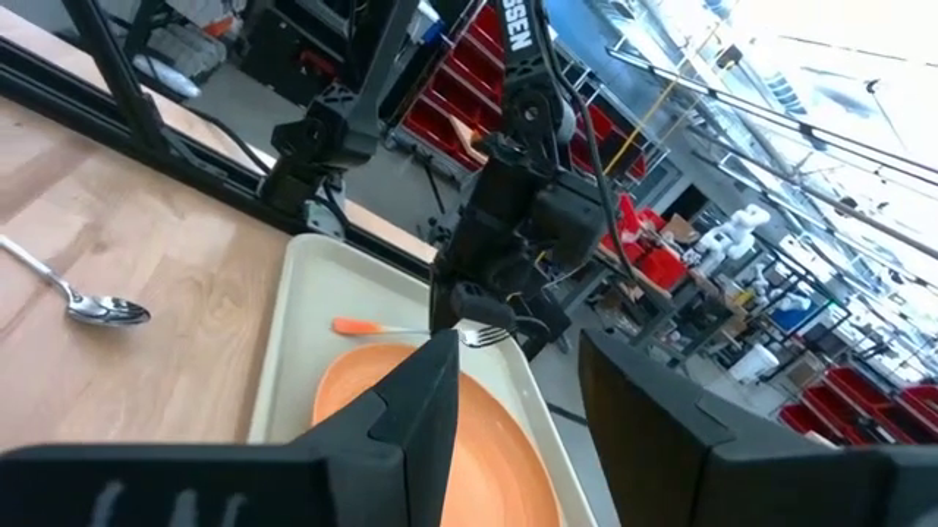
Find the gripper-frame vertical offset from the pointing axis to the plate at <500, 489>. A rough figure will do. down by 280 mm
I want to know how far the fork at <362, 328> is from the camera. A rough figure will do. around 483 mm
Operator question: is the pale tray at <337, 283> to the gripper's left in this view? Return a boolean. true
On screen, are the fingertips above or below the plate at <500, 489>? above
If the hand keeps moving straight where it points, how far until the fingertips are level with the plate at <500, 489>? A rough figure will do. around 228 mm
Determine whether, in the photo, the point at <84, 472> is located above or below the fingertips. below
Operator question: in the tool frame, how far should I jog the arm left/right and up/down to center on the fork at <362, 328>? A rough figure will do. left by 122 mm, down by 174 mm
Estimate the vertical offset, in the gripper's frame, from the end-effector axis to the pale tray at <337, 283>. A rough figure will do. down by 144 mm
